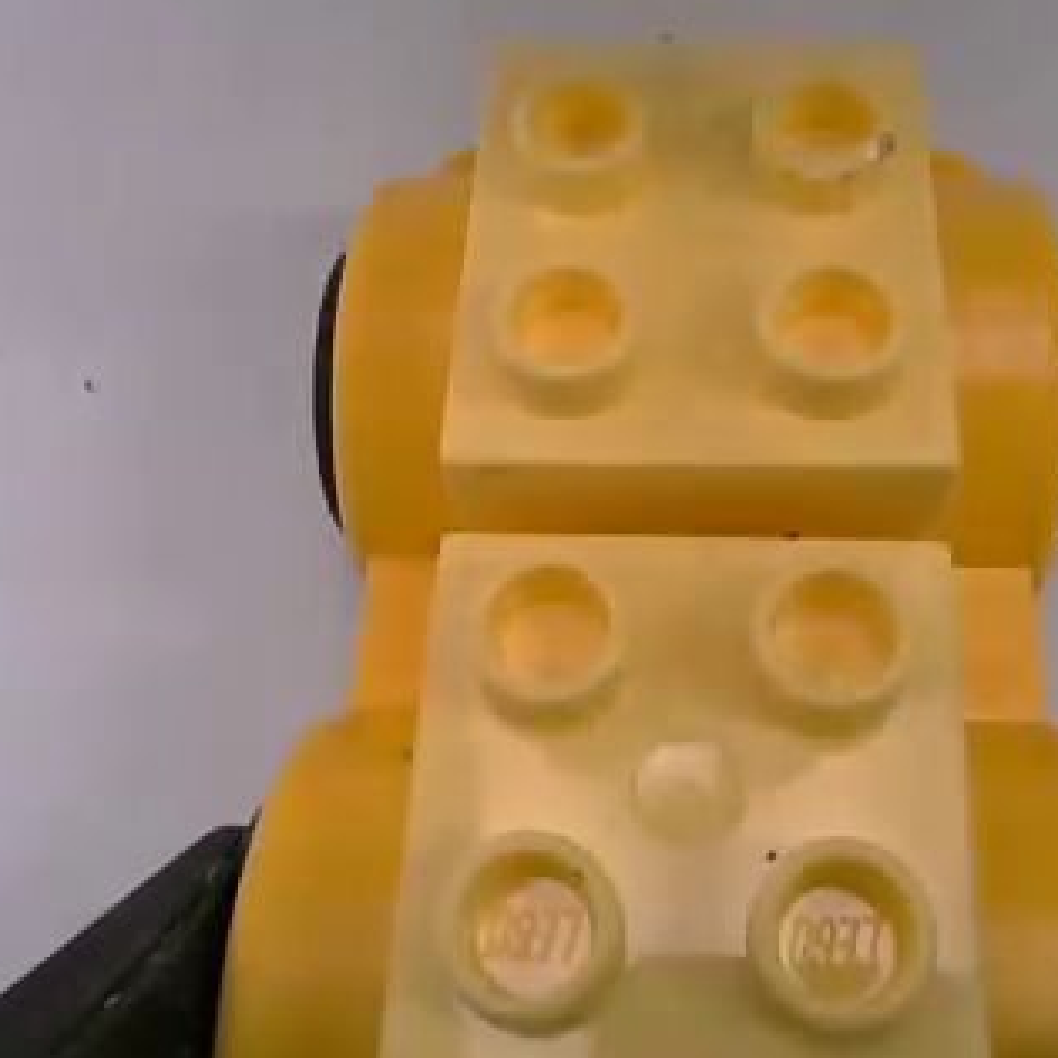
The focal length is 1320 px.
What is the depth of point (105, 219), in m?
0.141
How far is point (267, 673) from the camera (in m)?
0.117
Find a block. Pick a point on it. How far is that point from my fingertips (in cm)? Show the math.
Where the fingertips would meet: pixel (676, 908), depth ≈ 9.5 cm
Block: pixel (690, 982), depth ≈ 7.0 cm
Forward = object depth − fingertip depth = 7.0 − 9.5 = -2.5 cm
Right of the fingertips ≈ 0.1 cm
Down from the fingertips ≈ -0.5 cm
Total distance = √(forward² + right² + down²) = √((-2.5)² + 0.1² + (-0.5)²) = 2.6 cm
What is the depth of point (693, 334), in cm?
8.5
